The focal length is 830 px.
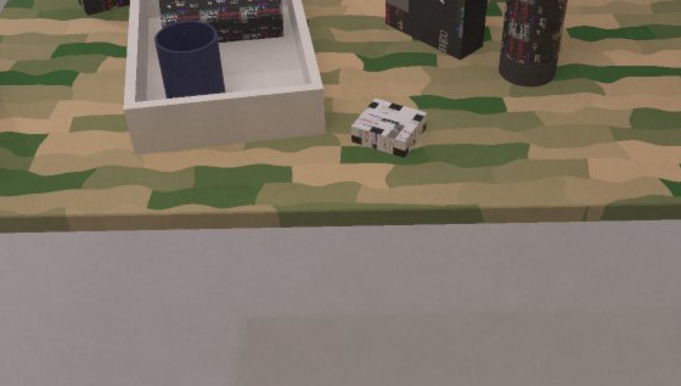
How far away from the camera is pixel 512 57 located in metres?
1.23

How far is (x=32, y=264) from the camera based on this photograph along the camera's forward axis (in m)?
2.15

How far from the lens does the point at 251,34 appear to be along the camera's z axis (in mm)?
1341

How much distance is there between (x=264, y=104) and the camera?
112.2 cm

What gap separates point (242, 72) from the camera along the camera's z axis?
1286mm

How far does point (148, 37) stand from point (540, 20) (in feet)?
2.06

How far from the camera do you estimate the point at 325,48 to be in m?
1.34

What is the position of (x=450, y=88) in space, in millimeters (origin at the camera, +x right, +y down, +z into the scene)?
(166, -158, 1246)

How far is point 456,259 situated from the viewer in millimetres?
2109

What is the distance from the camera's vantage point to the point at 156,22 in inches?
55.37

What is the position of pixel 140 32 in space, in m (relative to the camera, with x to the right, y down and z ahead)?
(-0.299, -0.240, 1.271)

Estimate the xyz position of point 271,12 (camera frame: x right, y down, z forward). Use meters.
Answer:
(-0.105, -0.277, 1.293)

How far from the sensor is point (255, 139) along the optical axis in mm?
1157
